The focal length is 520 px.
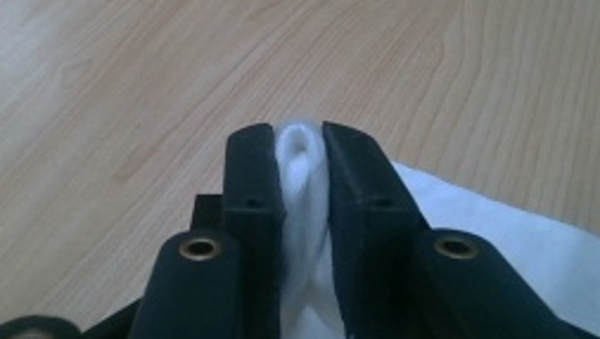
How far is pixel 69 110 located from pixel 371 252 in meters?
0.193

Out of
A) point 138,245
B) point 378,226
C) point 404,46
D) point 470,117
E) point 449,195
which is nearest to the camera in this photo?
point 378,226

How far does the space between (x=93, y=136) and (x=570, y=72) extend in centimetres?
23.1

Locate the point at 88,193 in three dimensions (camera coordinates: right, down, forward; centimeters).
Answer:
(-8.7, 1.0, 20.4)

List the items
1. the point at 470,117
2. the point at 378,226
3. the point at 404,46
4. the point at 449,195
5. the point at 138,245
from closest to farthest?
1. the point at 378,226
2. the point at 138,245
3. the point at 449,195
4. the point at 470,117
5. the point at 404,46

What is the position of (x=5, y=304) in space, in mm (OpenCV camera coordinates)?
(-106, 49, 176)

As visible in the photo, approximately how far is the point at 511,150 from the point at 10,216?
0.213 metres

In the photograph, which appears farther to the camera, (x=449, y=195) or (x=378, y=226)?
(x=449, y=195)

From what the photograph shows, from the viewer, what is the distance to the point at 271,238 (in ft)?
0.253

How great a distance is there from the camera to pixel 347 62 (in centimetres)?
25.7

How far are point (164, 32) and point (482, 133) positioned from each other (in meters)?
0.162

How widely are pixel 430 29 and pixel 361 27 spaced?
3.6cm

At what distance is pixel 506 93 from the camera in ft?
0.835

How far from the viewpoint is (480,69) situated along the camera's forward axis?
0.262 meters

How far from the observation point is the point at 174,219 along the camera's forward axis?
0.202m

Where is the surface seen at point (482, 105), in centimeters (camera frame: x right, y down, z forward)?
(8.4, -3.0, 24.9)

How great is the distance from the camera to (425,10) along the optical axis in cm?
28.3

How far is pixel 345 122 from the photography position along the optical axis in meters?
0.236

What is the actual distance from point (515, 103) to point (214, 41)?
148 millimetres

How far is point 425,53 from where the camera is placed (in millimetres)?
265

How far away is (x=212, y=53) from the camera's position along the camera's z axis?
0.829 ft

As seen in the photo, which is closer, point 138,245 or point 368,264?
point 368,264

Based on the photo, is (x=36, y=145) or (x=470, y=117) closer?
(x=36, y=145)
